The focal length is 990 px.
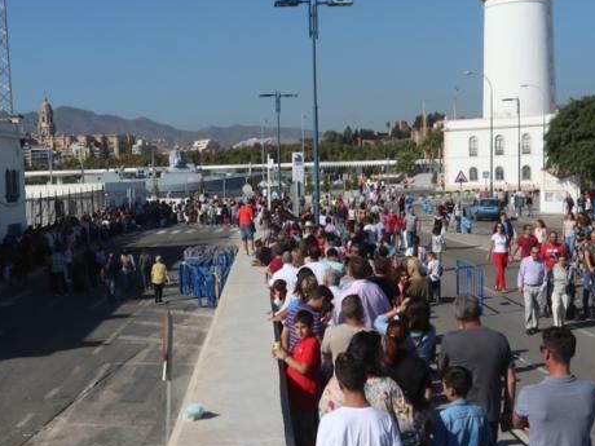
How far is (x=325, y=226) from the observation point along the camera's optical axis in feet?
79.2

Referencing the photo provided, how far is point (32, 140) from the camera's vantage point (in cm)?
4780

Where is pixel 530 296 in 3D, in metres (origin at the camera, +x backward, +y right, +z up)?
(-17.47, 3.96, -1.28)

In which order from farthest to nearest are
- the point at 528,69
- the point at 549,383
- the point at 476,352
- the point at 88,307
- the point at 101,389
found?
the point at 528,69, the point at 88,307, the point at 101,389, the point at 476,352, the point at 549,383

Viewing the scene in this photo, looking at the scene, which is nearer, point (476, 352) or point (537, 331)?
point (476, 352)

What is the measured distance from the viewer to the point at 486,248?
3463 cm

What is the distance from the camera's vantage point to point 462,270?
25.0 metres

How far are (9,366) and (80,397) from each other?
3.37 m

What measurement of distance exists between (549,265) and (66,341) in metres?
10.2

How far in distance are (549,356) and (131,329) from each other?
17.8m

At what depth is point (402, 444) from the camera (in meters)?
6.21

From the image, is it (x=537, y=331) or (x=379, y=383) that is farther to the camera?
(x=537, y=331)

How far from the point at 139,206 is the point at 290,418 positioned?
5334cm

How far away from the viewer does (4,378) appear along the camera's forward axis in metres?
17.3

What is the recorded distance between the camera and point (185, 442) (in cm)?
789

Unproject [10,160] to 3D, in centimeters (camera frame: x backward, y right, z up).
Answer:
(-4377, -1291, 283)

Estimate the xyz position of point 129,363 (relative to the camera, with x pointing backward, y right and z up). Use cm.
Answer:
(-1874, -321, -271)

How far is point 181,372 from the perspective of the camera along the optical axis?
1781 cm

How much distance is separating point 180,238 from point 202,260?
20992 millimetres

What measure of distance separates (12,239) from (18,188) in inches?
405

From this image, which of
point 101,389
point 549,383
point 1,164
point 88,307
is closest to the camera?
point 549,383

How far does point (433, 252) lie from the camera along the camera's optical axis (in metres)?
23.1

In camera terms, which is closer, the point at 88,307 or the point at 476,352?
the point at 476,352
